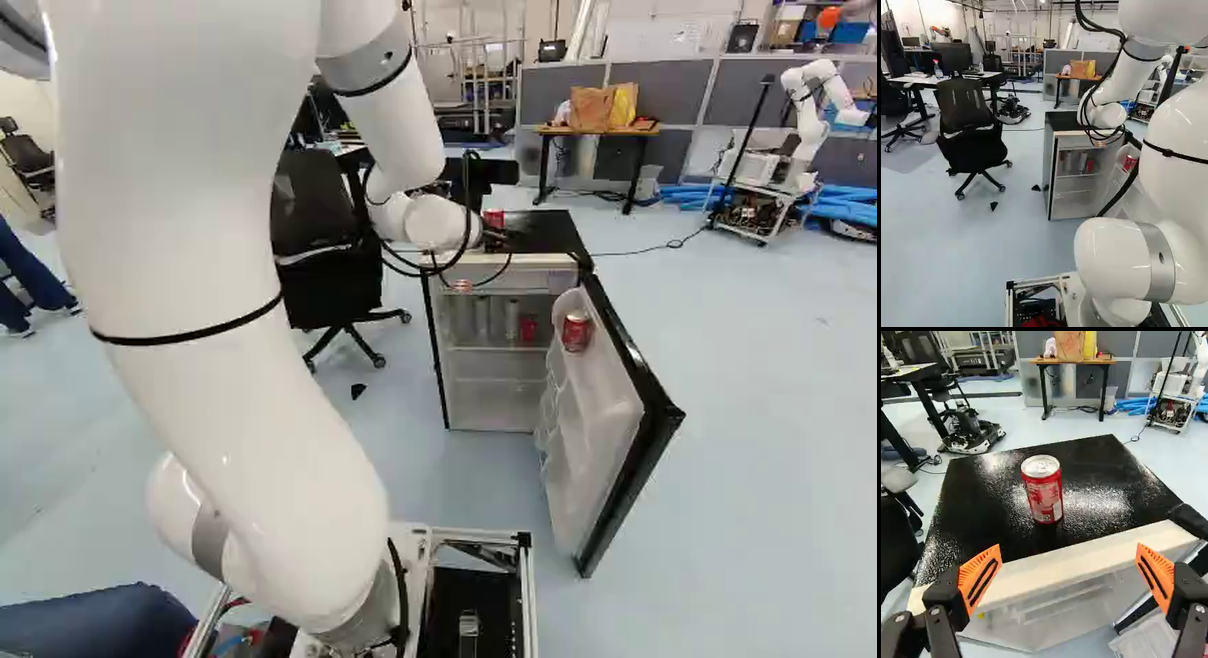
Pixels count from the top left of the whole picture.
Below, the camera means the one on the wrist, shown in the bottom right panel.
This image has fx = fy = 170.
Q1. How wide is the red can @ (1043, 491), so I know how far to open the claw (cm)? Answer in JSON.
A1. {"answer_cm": 5.0}

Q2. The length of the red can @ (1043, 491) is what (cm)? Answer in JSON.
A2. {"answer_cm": 11.2}

